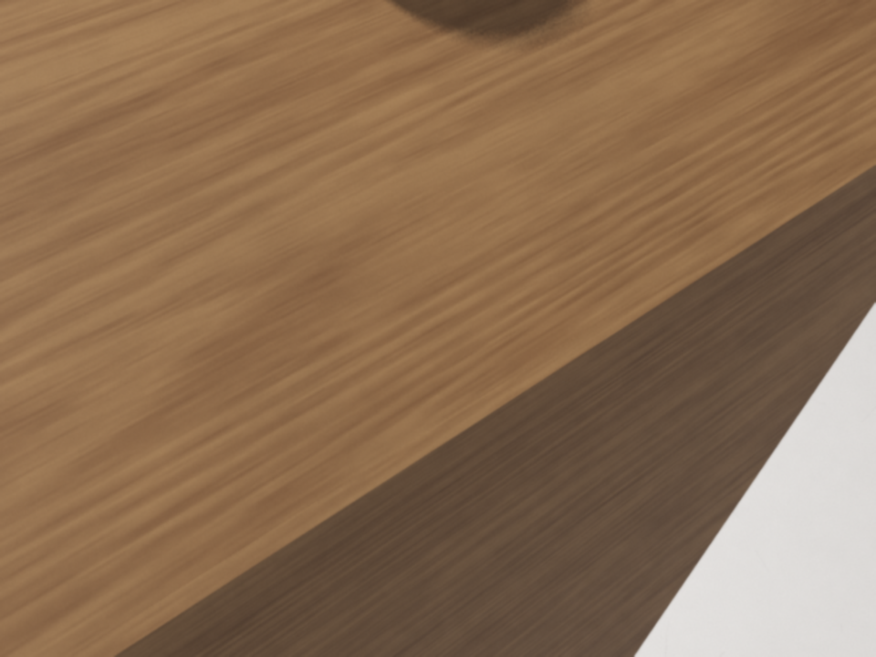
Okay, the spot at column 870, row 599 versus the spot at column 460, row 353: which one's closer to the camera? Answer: The nearer one is the spot at column 460, row 353.
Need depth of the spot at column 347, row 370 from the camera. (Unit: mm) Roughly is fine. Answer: The depth is 324 mm.
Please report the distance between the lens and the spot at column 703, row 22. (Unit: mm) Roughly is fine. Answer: Maybe 430 mm.
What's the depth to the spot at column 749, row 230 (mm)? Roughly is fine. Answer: Around 381 mm.
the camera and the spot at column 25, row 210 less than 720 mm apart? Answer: yes
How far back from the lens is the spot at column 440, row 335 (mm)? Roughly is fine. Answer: Close to 336 mm.
